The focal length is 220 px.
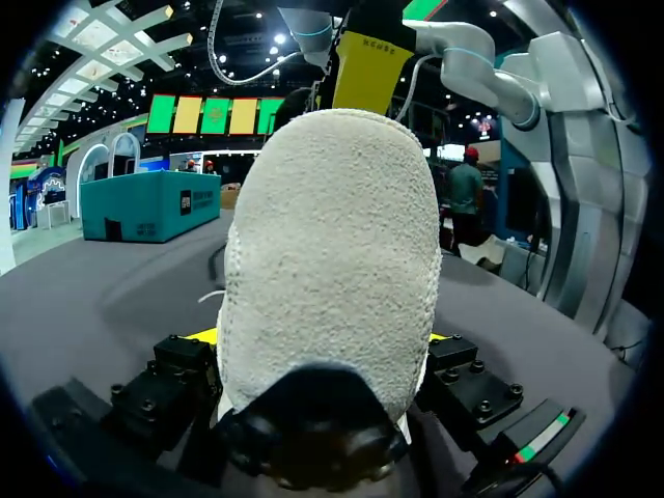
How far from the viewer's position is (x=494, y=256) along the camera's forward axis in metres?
1.671

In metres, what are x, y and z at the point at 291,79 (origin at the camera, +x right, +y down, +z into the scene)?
(-0.833, -4.189, 4.215)

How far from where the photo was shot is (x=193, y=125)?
407.0 cm

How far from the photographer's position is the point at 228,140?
4.398 m

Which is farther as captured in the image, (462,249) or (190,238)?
(462,249)

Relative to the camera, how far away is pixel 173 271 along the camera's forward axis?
23.6 cm

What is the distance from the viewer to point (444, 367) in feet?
0.202

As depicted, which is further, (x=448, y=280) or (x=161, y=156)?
(x=161, y=156)

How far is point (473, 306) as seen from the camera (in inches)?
8.06

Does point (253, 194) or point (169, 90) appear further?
point (169, 90)

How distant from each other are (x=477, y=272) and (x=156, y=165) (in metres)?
6.064

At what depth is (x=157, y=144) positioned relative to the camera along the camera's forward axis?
3.758 meters

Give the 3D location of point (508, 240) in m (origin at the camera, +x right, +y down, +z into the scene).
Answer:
(1.047, -0.047, 0.923)

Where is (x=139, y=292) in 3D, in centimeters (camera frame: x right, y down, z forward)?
(-19.9, 4.7, 17.0)

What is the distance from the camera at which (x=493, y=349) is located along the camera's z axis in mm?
129

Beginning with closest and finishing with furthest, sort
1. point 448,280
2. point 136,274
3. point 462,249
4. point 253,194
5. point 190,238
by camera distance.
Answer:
point 253,194 → point 136,274 → point 448,280 → point 190,238 → point 462,249

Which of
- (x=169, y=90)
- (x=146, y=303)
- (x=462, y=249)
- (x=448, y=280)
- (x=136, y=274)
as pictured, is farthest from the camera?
(x=169, y=90)

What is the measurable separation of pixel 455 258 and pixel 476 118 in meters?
5.011

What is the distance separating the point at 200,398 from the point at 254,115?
570.6cm

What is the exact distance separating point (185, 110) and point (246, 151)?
83.85 inches

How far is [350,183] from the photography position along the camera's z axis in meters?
0.055

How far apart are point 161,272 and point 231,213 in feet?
1.997

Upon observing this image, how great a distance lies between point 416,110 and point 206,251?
9.301 feet
